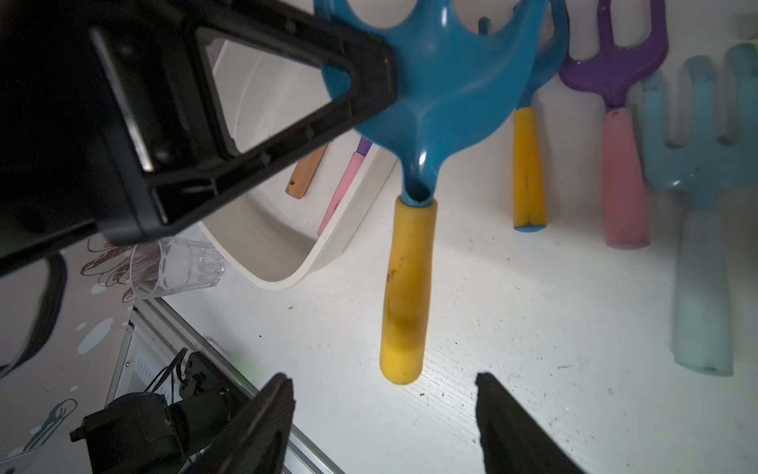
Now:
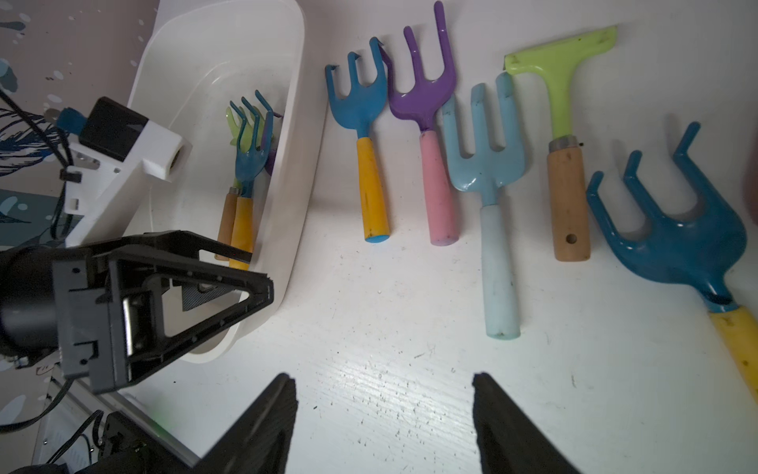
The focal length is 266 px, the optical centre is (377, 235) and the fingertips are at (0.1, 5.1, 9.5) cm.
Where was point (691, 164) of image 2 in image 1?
out of view
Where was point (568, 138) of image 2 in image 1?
out of view
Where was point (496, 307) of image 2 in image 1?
[706, 335]
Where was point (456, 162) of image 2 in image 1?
[657, 151]
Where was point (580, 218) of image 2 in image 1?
out of view
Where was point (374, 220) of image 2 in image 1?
[534, 207]
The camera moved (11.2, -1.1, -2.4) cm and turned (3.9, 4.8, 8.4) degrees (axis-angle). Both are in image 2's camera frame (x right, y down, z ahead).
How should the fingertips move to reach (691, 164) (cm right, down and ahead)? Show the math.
In image 1: out of view, so can't triangulate
Depth ≈ 18.7 cm
Right of the camera ≈ 22.1 cm
Down from the camera ≈ -4.6 cm
From the fingertips = (right, down, depth) - fingertips = (22.1, -4.6, 18.7) - (0.1, 5.1, 9.5) = (22.0, -9.7, 9.2) cm
Is that point where the fingertips would close? no
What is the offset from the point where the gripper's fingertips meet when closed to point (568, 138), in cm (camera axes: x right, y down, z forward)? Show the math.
In image 1: out of view, so can't triangulate
Depth ≈ 20.4 cm
Right of the camera ≈ 14.7 cm
Down from the camera ≈ -6.9 cm
From the fingertips = (right, down, depth) - fingertips = (14.7, -6.9, 20.4) - (0.1, 5.1, 9.5) = (14.6, -12.0, 10.9) cm
Is that point where the fingertips would close? no
